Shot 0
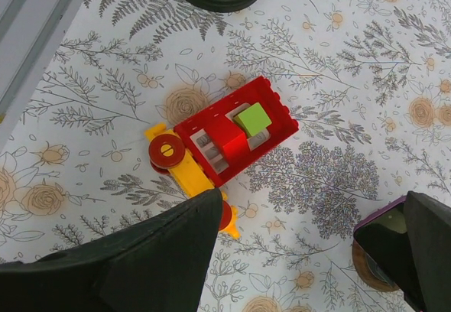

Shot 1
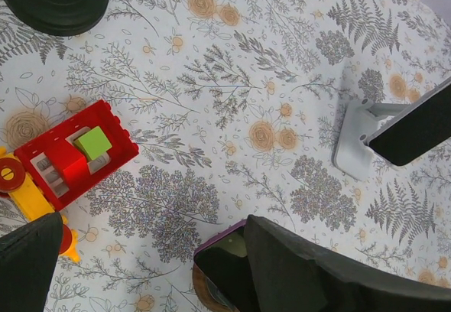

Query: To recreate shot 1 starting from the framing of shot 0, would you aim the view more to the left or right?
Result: right
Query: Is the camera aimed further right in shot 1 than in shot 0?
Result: yes
